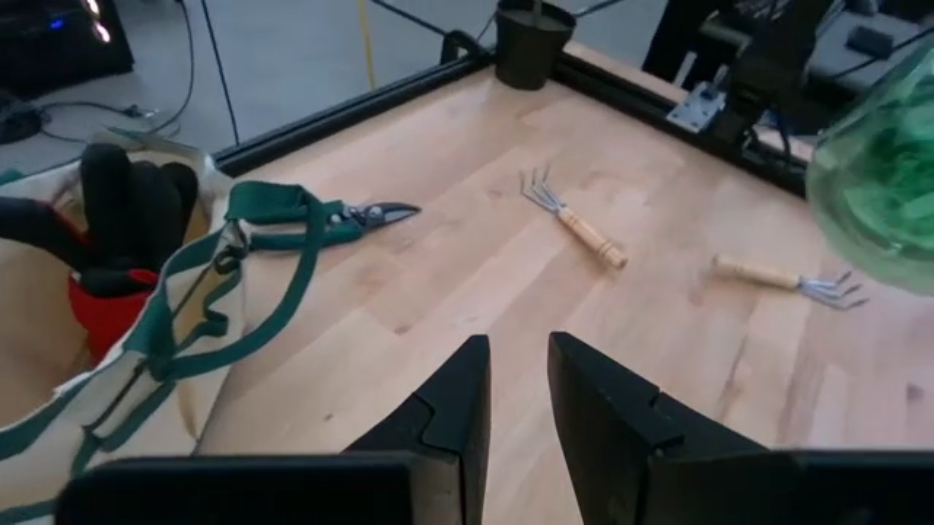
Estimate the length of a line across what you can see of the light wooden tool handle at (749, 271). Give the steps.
True size ≈ 9.7 cm
Endpoints: (712, 262), (797, 284)
Size in the image = √((797 − 712)² + (284 − 262)²) = 88 px
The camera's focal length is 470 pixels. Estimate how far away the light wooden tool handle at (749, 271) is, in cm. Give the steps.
Depth = focal length × true size / size in the image = 470 × 9.7 / 88 = 51.8 cm
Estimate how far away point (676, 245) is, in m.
0.526
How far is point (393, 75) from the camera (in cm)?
257.5
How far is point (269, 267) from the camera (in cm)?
41.2
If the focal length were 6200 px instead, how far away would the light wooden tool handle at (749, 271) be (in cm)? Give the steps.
Depth = focal length × true size / size in the image = 6200 × 9.7 / 88 = 683.4 cm
